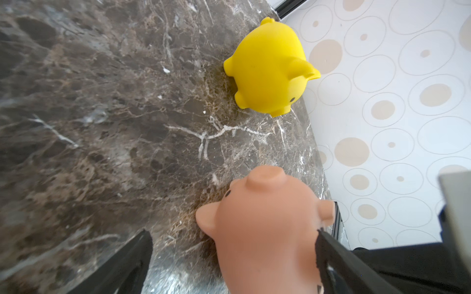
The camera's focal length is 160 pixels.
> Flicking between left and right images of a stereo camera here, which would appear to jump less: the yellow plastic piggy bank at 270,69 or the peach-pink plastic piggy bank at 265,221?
the yellow plastic piggy bank
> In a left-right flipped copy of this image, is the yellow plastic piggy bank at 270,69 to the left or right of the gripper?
left
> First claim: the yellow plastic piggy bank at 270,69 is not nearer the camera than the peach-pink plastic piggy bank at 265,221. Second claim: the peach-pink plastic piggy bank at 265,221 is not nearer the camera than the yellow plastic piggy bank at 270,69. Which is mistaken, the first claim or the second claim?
the second claim
